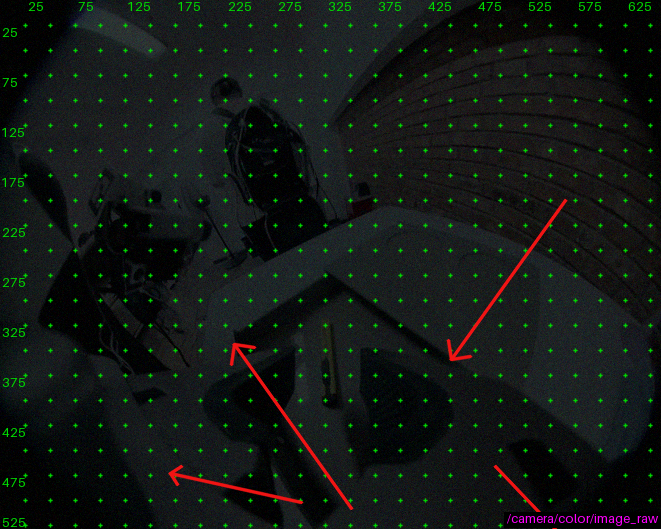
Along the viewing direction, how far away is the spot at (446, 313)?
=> 4.4 in
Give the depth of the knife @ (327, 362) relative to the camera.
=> 5.7 in
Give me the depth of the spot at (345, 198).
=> 67.9 in
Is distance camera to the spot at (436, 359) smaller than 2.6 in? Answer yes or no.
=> no
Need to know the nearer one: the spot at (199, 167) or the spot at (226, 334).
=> the spot at (226, 334)
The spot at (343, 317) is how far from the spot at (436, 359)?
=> 4.4 in
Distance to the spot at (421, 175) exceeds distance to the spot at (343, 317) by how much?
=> 20.2 in
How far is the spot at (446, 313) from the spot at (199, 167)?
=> 108.3 in
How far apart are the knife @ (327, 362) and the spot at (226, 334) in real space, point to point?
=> 7.2 in
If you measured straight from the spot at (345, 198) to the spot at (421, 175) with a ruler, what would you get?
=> 43.8 in
